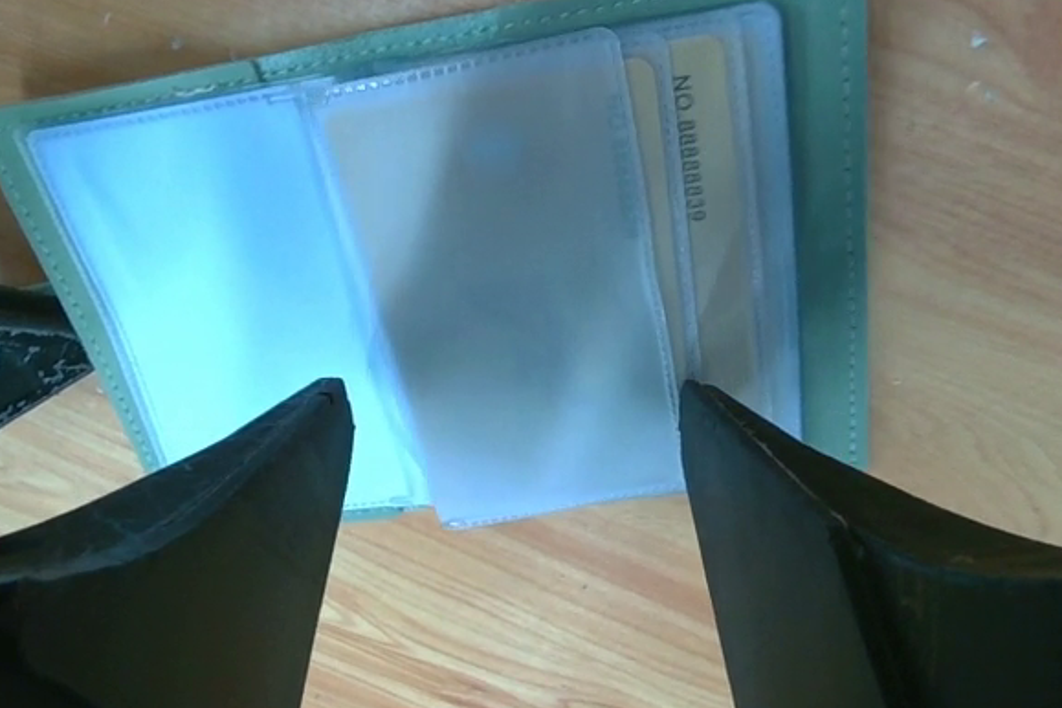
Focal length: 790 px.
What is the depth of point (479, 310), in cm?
14.7
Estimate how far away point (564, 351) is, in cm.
15.0
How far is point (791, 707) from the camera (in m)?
0.09
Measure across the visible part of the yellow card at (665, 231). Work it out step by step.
Real size ≈ 5.7 cm
Edge pixels: (639, 58), (685, 360)
Apparent size = √((685 - 639)² + (360 - 58)²) = 305 px
